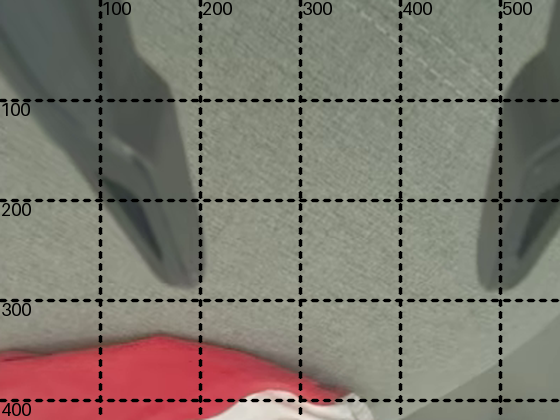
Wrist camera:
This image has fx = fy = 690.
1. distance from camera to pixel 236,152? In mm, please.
254mm
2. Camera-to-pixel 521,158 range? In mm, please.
80mm
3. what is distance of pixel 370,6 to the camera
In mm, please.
220mm
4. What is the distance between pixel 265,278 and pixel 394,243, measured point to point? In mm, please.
57mm
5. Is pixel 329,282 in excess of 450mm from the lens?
no
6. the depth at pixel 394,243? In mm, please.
272mm
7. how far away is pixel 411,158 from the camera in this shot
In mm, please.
247mm
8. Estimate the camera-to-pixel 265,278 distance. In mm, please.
291mm
